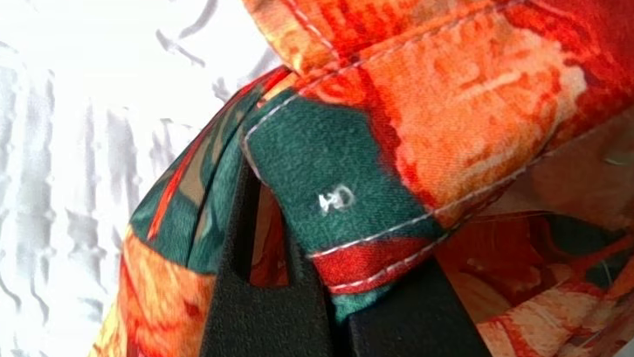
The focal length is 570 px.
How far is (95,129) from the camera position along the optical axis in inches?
34.90

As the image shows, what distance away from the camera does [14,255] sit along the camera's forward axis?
70.4 cm

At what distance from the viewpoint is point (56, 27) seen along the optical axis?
2.917ft

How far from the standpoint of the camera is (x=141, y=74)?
0.89 metres

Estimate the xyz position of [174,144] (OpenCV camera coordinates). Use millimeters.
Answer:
(-240, -57, 917)

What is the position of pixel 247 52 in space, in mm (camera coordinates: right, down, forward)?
(-114, -204, 890)

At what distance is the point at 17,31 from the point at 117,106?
0.705ft

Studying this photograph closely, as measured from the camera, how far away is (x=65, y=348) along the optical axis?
649mm

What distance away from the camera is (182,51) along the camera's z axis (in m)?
0.87

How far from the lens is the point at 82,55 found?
35.40 inches

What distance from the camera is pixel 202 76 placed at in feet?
2.90

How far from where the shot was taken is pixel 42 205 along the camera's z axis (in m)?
0.77

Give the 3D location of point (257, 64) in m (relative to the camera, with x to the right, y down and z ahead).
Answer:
(-0.100, -0.187, 0.906)
